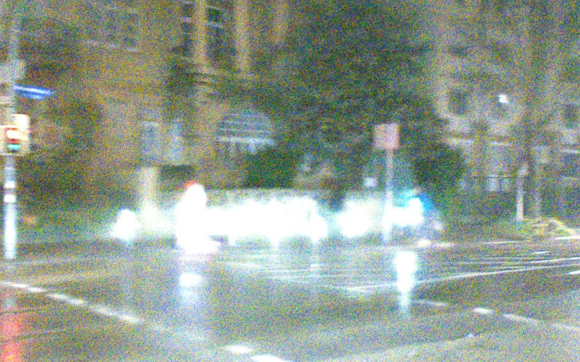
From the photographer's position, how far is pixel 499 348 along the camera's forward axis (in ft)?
25.8

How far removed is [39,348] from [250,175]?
2266cm

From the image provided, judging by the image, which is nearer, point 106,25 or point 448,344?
point 448,344

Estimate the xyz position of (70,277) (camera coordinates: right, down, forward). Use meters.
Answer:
(-3.75, 1.57, 13.74)

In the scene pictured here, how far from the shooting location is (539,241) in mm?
29158

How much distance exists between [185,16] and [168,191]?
1020 centimetres

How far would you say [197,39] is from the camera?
29494 millimetres

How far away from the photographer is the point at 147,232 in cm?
2300

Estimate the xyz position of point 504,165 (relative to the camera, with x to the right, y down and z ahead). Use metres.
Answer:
(12.18, -0.83, 46.45)

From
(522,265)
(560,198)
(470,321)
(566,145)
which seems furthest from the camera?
(566,145)

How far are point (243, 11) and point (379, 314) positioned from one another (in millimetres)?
22795

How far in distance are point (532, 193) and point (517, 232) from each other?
2.27 m

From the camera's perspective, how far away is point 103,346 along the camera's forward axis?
7.45 m

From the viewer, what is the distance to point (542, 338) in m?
8.41

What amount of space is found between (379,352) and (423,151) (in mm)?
22063

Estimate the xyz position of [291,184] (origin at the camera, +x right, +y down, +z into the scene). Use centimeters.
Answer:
(5, 12, 3057)

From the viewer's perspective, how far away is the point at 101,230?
22233 millimetres

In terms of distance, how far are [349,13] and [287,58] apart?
20.5 feet

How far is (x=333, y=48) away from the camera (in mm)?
28743

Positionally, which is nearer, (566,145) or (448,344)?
(448,344)

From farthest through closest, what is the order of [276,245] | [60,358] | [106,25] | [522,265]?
[106,25] → [276,245] → [522,265] → [60,358]

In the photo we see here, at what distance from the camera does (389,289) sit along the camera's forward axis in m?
12.1

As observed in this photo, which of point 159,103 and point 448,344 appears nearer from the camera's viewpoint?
point 448,344
